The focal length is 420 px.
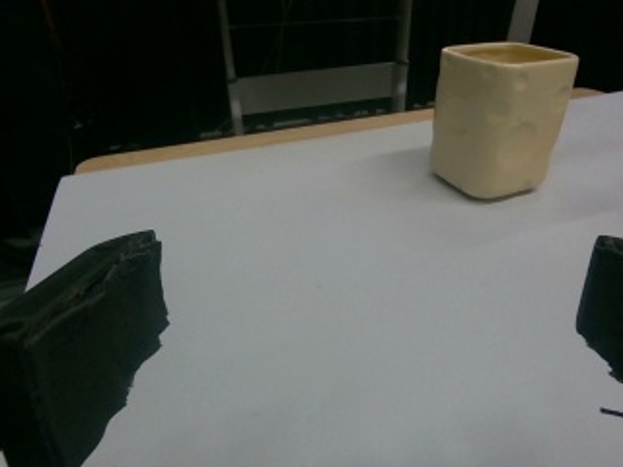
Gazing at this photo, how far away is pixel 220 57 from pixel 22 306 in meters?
1.769

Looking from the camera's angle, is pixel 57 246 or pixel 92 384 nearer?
pixel 92 384

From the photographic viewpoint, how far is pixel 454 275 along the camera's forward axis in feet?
0.895

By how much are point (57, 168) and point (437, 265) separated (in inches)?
54.14

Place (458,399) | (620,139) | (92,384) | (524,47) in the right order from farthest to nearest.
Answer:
1. (620,139)
2. (524,47)
3. (458,399)
4. (92,384)

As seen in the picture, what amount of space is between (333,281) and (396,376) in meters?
0.081

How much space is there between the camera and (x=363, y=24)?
5.931ft

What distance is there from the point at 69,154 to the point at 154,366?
4.328ft

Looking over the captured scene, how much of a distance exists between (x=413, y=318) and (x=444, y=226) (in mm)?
106

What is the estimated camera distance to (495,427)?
0.602 ft

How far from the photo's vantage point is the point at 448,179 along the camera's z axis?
366 millimetres

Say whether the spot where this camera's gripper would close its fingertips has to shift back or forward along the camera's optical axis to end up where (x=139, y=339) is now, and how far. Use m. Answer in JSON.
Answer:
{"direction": "back", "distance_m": 0.033}

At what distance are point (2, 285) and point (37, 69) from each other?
63.8 centimetres

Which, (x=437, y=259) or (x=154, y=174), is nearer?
(x=437, y=259)

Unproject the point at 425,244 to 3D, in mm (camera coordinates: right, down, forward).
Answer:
(83, 8, 303)

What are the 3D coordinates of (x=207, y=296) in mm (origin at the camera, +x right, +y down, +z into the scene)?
(-64, 39, 265)

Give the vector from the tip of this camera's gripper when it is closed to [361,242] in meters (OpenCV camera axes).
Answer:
(0.022, -0.001, 0.195)

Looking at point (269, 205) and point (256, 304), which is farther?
point (269, 205)

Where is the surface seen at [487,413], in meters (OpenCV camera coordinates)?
(0.081, 0.083, 0.190)

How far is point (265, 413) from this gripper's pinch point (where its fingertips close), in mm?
118

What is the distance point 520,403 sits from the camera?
0.192 meters

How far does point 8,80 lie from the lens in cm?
117.3

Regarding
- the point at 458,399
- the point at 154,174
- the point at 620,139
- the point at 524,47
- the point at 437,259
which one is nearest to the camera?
the point at 458,399

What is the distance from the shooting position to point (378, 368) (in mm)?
214

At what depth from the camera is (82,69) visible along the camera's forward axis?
62.51 inches

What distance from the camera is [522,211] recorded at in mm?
336

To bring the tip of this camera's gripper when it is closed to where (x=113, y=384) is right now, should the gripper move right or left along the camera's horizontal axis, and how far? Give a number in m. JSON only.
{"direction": "left", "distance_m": 0.048}
